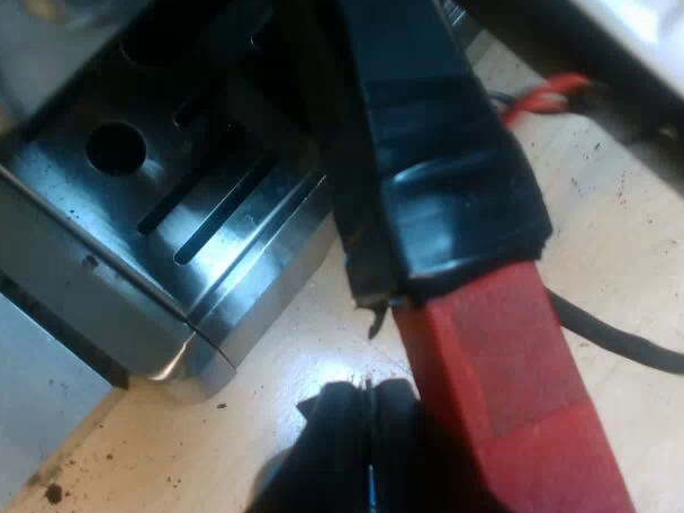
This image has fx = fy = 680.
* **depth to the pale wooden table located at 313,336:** 28.7 centimetres
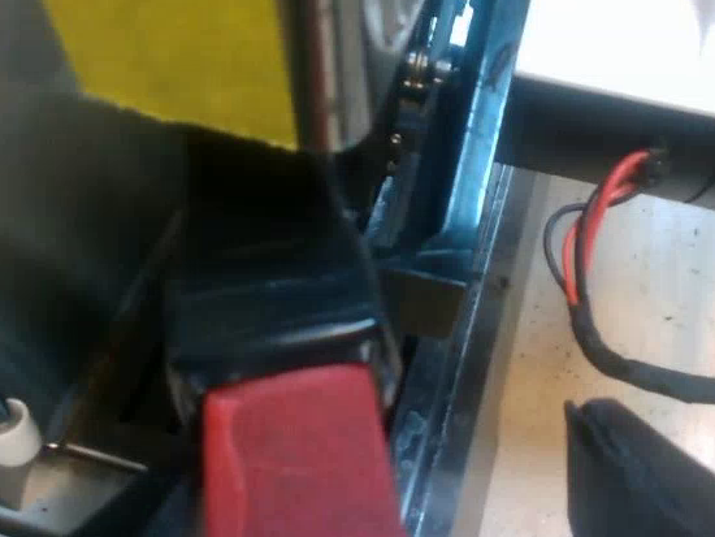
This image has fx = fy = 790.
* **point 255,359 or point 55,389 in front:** Point 255,359
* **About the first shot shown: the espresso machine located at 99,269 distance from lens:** 22.2 centimetres
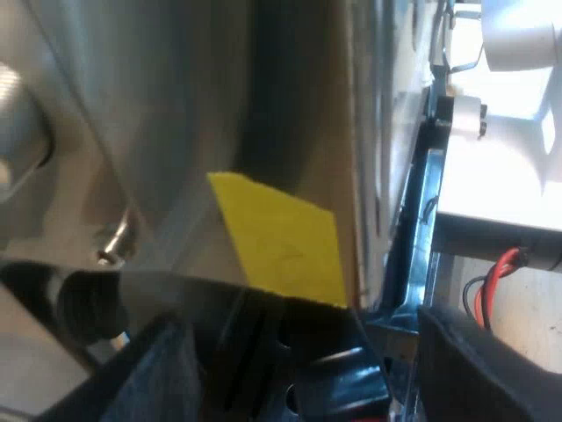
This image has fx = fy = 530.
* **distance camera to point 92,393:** 8.3 centimetres
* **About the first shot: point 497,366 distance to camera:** 8.6 centimetres
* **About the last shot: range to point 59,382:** 28.3 centimetres
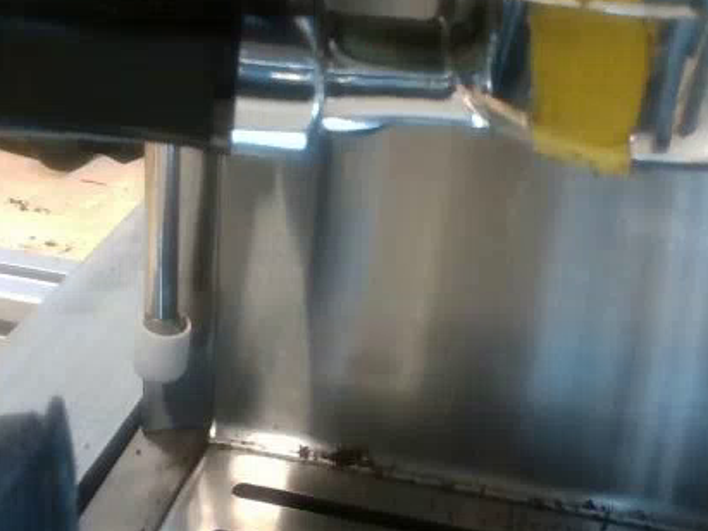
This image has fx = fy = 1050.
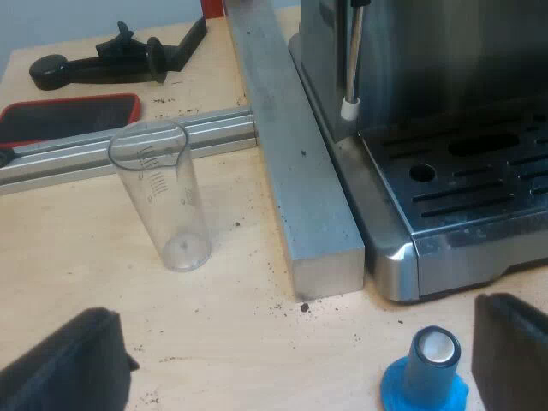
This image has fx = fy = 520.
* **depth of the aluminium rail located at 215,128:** 49.4 centimetres
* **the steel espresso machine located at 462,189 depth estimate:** 37.0 centimetres
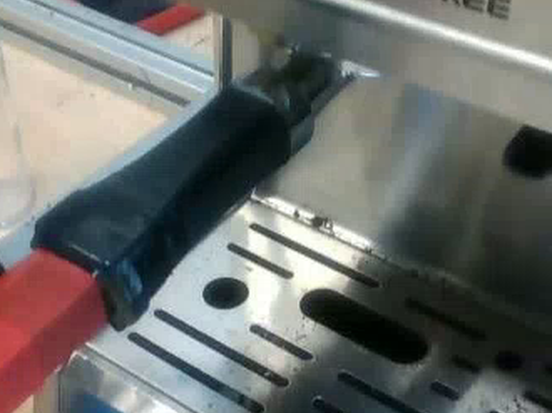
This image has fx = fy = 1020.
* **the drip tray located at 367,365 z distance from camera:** 38.0 centimetres
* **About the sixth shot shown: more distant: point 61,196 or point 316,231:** Point 61,196
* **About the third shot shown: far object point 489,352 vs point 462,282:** Point 462,282
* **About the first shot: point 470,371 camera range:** 8.6 centimetres
